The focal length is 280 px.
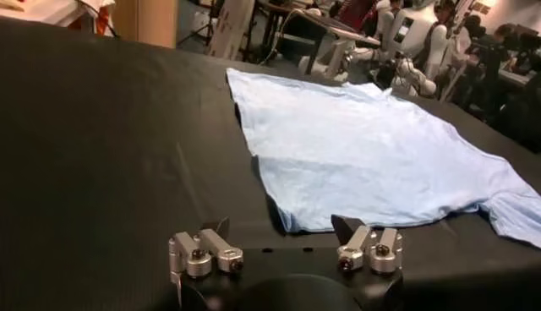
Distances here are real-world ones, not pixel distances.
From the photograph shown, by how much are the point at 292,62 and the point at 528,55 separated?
2753mm

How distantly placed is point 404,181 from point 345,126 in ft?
0.527

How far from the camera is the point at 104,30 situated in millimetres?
1056

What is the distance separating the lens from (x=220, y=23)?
2.838m

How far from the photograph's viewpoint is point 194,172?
322mm

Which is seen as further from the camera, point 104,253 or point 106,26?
point 106,26

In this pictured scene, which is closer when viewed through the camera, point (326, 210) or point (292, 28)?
point (326, 210)

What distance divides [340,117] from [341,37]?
134.1 centimetres

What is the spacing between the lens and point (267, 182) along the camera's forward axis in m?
0.337

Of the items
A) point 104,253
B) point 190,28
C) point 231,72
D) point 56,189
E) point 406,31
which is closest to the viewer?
point 104,253

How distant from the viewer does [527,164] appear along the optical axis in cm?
65.1

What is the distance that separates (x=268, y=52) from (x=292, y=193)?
216.2cm

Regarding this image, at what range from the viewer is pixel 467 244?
338mm

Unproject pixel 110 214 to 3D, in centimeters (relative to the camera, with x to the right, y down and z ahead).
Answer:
(-14.5, 5.2, 24.9)

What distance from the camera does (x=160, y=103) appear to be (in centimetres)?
42.5

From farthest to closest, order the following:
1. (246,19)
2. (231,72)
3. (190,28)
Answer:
(190,28)
(246,19)
(231,72)

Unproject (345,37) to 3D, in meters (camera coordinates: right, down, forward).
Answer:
(0.454, -0.722, 1.683)

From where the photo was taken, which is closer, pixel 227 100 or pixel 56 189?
pixel 56 189

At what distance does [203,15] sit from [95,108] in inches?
146.59

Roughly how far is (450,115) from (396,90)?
4.535 ft

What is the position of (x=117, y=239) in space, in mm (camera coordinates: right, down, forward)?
(-129, 70, 231)

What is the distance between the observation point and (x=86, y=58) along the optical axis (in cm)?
47.4

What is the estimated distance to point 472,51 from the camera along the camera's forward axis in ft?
10.945
